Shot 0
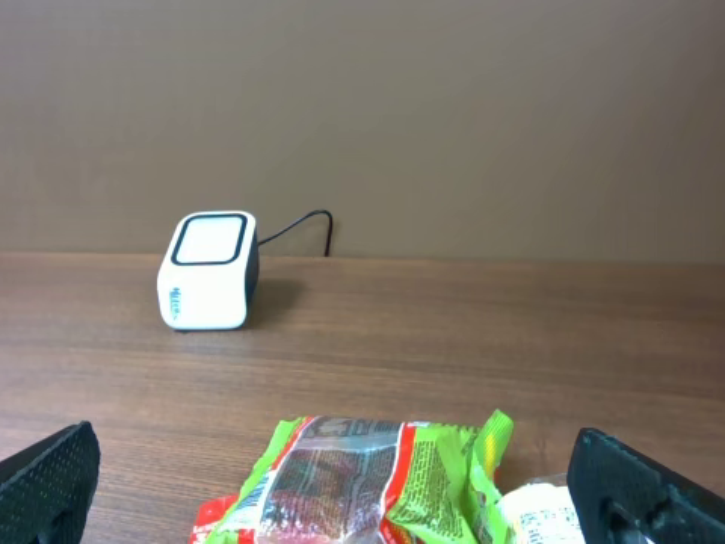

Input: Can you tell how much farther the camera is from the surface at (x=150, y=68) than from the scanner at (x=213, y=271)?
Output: It's 3.6 inches deeper.
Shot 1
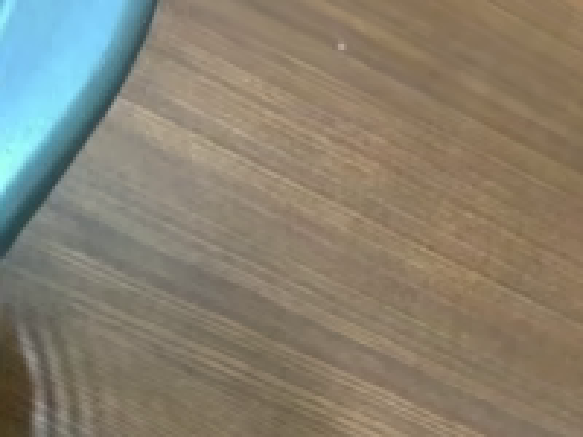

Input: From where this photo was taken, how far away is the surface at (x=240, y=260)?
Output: Around 16.0 inches.
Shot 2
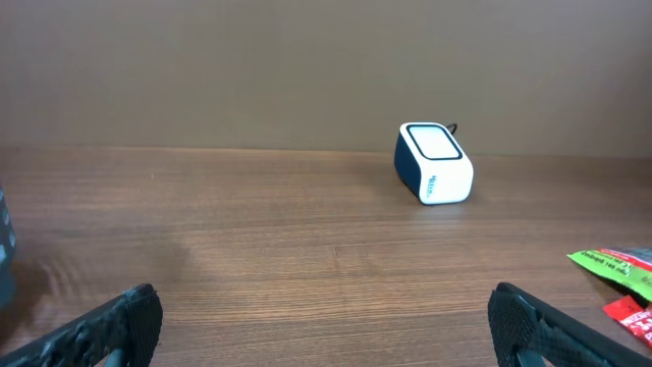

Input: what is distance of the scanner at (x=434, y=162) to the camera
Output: Roughly 18.7 inches from the viewpoint.
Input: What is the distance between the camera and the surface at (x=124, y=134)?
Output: About 22.4 inches from the camera.
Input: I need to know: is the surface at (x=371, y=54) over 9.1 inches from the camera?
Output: yes
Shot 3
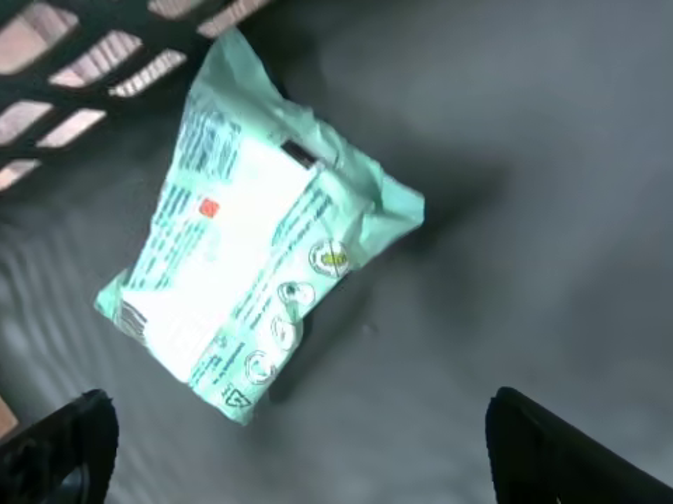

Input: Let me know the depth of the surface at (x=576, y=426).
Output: The depth is 6.7 inches.
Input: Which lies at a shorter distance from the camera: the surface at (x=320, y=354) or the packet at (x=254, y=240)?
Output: The packet at (x=254, y=240) is nearer the lens.
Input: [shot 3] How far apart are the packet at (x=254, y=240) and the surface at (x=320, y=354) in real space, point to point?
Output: About 2.5 inches apart.
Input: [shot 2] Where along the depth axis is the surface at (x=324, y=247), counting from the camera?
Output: Roughly 15.4 inches from the viewpoint.
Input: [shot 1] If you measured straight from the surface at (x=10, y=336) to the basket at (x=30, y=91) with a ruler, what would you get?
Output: Just about 11.2 inches.
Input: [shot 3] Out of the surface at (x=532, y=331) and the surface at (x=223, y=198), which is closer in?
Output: The surface at (x=223, y=198) is closest.
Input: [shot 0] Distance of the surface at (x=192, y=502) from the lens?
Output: Approximately 12.0 inches.
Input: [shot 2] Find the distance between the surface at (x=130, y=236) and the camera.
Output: That's 14.8 inches.
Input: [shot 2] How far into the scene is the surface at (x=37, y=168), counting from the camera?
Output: Roughly 19.0 inches.
